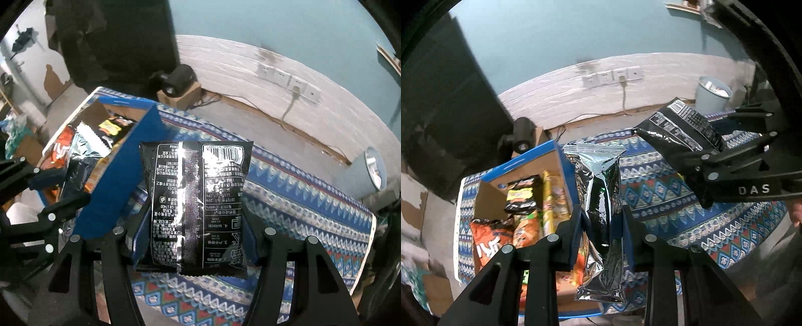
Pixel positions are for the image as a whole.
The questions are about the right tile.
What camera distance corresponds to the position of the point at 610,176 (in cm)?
10.6

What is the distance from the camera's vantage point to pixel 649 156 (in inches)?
14.05

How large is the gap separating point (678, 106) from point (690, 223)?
0.780ft

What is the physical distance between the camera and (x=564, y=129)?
3.272 ft

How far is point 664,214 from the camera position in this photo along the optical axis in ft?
0.933

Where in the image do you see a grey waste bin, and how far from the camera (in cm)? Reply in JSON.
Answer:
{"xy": [711, 95], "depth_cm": 62.1}

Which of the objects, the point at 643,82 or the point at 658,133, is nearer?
the point at 658,133

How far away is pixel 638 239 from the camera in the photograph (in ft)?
0.257

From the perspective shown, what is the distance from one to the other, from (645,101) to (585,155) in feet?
3.145

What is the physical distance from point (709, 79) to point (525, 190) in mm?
1117

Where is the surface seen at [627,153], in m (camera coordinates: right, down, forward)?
(0.064, -0.037, 0.364)

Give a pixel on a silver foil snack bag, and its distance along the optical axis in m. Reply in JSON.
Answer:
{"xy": [599, 200], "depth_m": 0.103}

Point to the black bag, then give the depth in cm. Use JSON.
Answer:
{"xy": [682, 128], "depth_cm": 13.5}

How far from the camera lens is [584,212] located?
0.105 m

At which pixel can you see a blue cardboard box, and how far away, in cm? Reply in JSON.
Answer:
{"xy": [531, 160], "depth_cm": 31.0}

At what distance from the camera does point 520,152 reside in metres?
0.786

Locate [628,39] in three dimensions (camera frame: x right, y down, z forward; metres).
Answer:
(0.141, -0.649, 0.560)

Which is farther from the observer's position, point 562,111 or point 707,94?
point 562,111

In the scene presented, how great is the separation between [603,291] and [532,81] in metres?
0.896

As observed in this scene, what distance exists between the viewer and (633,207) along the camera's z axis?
293mm

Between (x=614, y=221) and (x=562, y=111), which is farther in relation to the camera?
(x=562, y=111)
